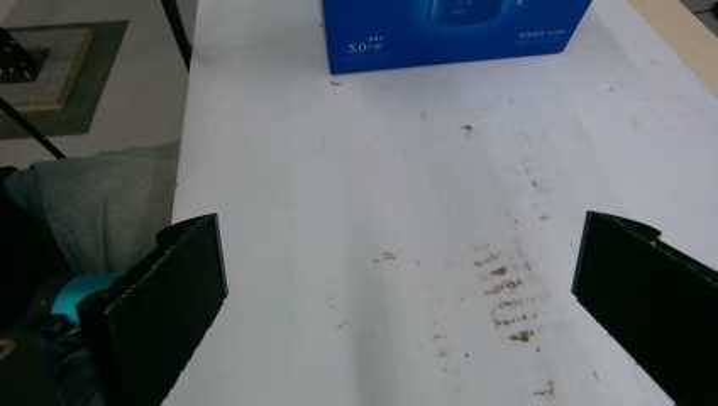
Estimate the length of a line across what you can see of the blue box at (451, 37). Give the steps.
Physical size ≈ 24.2 cm
Edges: (325, 37), (569, 37)
Apparent size = 569 - 325 = 244 px
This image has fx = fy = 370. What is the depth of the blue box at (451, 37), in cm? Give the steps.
Depth = focal length * physical size / apparent size = 370 * 24.2 / 244 = 36.7 cm
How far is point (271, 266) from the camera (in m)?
0.269
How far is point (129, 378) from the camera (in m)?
0.061
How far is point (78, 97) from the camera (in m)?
1.256
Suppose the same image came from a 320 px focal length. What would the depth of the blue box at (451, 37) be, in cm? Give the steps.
Depth = focal length * physical size / apparent size = 320 * 24.2 / 244 = 31.7 cm
